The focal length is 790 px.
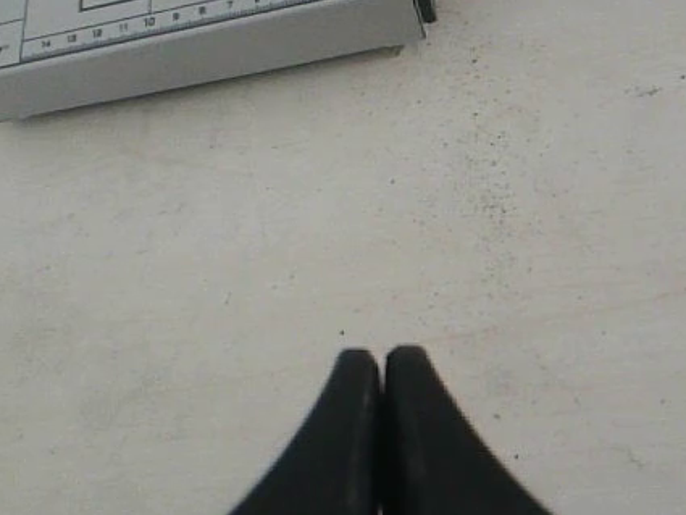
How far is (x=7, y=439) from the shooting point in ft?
0.948

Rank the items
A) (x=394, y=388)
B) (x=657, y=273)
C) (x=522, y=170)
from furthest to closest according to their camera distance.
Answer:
(x=522, y=170), (x=657, y=273), (x=394, y=388)

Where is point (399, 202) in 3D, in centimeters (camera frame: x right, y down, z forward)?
(2.0, -1.9, 27.4)

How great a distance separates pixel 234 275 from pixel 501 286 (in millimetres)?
93

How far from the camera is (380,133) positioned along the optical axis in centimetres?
28.5

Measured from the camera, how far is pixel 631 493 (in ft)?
0.744

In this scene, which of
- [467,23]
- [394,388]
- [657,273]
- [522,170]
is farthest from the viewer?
[467,23]

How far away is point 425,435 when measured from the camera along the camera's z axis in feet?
0.299

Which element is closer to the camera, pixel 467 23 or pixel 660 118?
pixel 660 118

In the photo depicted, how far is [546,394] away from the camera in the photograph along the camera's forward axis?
0.241 meters

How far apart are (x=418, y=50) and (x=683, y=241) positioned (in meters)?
0.116

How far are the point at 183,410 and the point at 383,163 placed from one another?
10.7cm

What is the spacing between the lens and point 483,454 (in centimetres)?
8.8

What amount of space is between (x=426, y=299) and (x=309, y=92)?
9.4cm

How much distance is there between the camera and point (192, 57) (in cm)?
28.8

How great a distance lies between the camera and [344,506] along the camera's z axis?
0.256ft

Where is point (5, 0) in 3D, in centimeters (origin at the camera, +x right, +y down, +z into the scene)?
(-12.7, -9.7, 30.4)

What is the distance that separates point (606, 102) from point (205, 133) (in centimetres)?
14.8

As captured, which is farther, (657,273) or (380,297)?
(380,297)

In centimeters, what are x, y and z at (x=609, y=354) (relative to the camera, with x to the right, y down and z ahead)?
(8.0, 2.9, 24.0)

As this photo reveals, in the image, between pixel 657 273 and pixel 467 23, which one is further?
pixel 467 23

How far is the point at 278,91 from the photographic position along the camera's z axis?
30.3cm

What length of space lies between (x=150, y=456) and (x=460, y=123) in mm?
153
